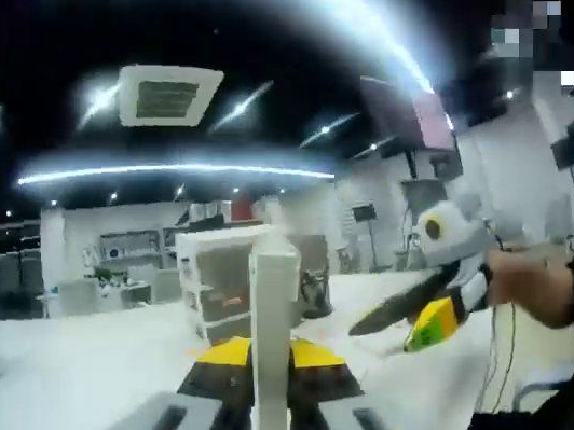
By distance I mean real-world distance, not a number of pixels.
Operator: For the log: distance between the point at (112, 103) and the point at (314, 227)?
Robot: 5.11 m
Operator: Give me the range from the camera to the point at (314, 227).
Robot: 5.84 m
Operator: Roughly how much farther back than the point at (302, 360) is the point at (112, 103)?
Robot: 1.68 m
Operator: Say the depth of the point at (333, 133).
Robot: 3.85 m
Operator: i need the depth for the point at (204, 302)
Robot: 0.36 m
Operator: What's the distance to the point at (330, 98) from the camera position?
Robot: 2.83 m
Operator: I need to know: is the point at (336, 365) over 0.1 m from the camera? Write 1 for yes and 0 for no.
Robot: 0
